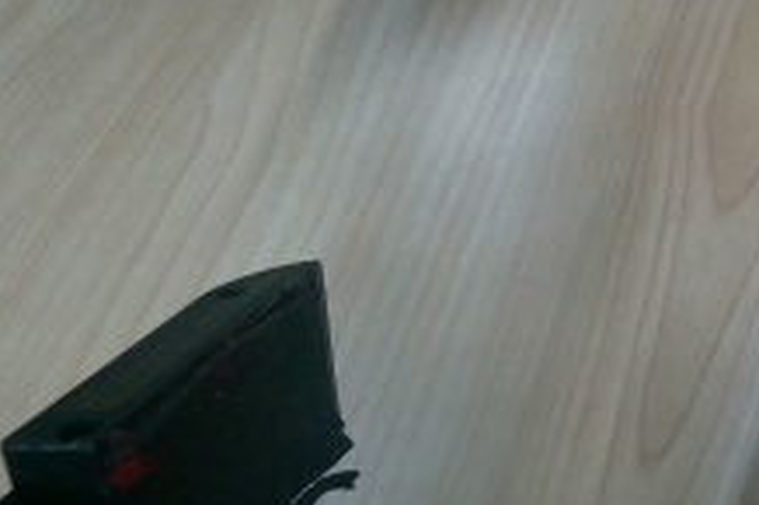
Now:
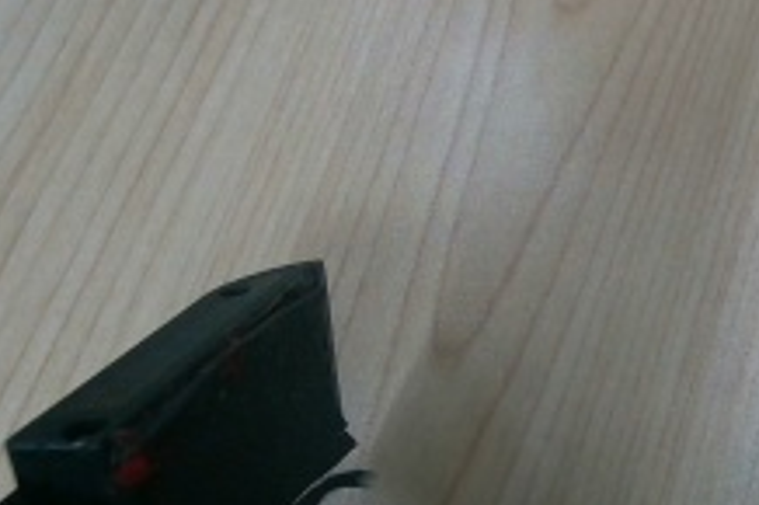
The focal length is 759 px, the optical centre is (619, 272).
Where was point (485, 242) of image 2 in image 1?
[671, 379]
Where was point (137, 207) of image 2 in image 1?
[414, 338]
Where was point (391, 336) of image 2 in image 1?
[607, 444]
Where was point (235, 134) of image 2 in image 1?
[483, 286]
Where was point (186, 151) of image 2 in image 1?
[447, 297]
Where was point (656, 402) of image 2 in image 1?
out of view
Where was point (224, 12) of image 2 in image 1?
[467, 189]
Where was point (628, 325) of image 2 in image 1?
out of view
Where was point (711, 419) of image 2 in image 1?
out of view
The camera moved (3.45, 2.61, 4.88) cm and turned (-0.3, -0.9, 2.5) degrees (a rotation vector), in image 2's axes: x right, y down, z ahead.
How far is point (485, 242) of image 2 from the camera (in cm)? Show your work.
Same point in image 1: (671, 379)
Lens distortion: small
Corrected for the turn = (671, 379) rotated by (0.3, 0.9, -2.5) degrees = (687, 372)
Disparity in x = 687 - 485 = 202 px
Pixels from centre = 687 - 619 = 68 px
Depth = (focal length * move right - pixels from centre * move ahead) / disparity = (759 * 3.45 - 68 * 4.88) / 202 = (2618.55 - 331.84) / 202 = 2286.71 / 202 = 11.3 cm
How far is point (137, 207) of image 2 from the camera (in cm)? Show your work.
Same point in image 1: (414, 338)
Lens distortion: small
Corrected for the turn = (414, 338) rotated by (0.3, 0.9, -2.5) degrees = (430, 342)
Disparity in x = 430 - 137 = 293 px
Pixels from centre = 430 - 619 = -189 px
Depth = (focal length * move right - pixels from centre * move ahead) / disparity = (759 * 3.45 - (-189) * 4.88) / 293 = (2618.55 - (-922.32)) / 293 = 3540.87 / 293 = 12.1 cm
